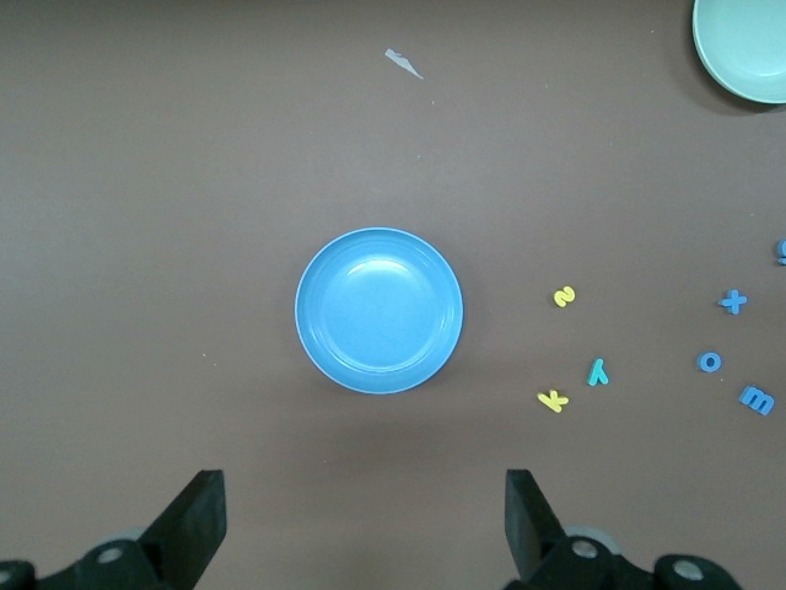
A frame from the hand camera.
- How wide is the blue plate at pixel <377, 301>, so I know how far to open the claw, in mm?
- Probably around 198 mm.
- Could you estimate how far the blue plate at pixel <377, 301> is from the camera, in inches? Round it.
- Roughly 23 in.
